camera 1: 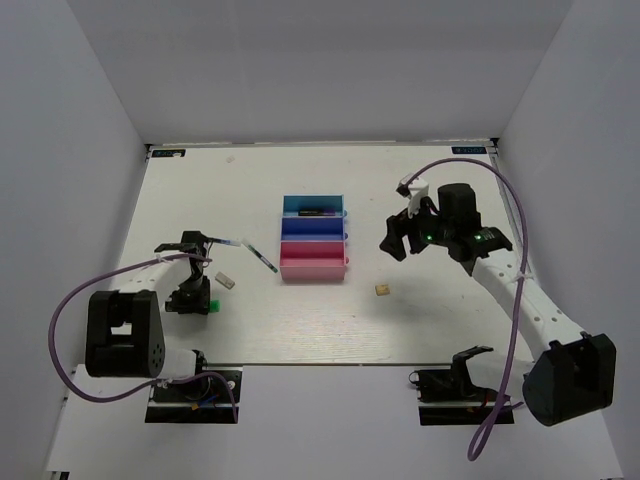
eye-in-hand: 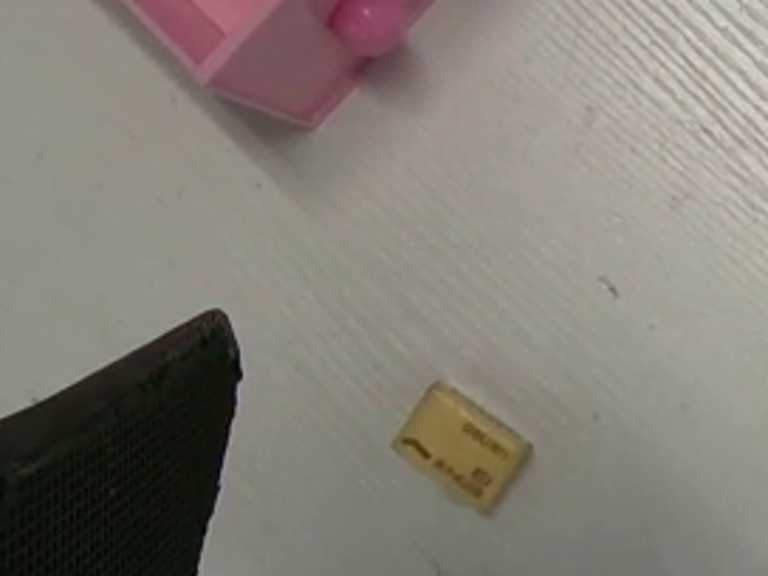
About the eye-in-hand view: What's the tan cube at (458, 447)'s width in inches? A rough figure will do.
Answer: 1 inch
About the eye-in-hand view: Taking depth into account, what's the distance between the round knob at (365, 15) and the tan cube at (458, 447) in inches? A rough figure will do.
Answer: 5 inches
